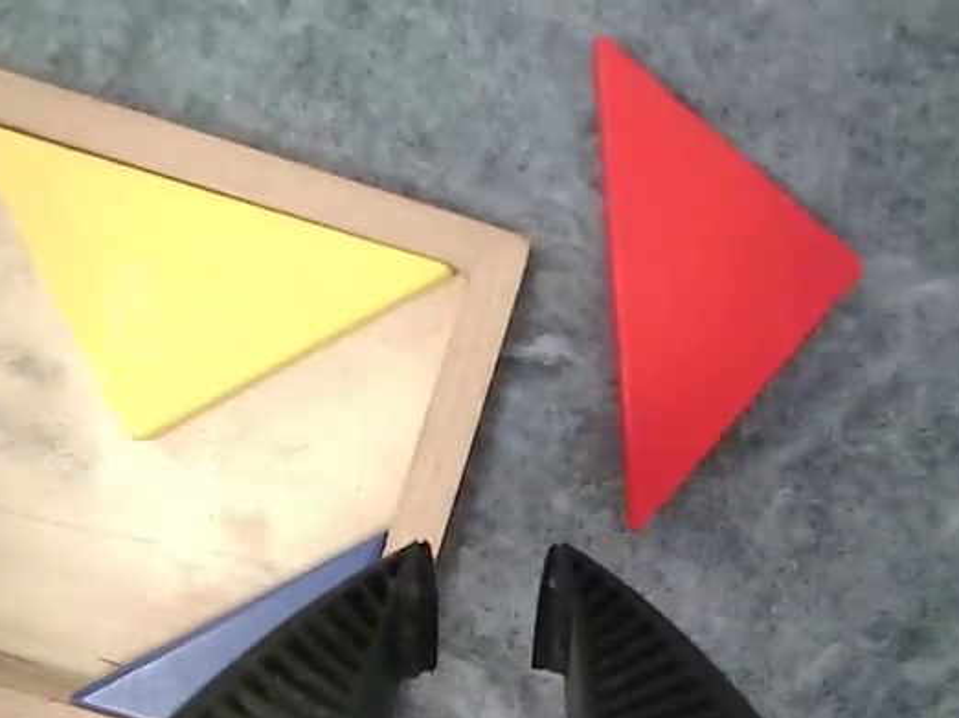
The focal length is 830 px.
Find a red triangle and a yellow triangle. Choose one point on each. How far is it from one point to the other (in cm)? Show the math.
Red triangle: pixel (706, 276), depth ≈ 16.2 cm
Yellow triangle: pixel (175, 296), depth ≈ 16.1 cm
Difference across the image ≈ 10.3 cm
Depth difference = 16.2 - 16.1 = 0.1 cm
Distance = √(difference across the image² + depth difference²) = √(10.3² + 0.1²) = 10.3 cm
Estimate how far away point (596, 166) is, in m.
0.170
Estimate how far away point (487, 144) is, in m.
0.170
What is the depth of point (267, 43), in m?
0.170
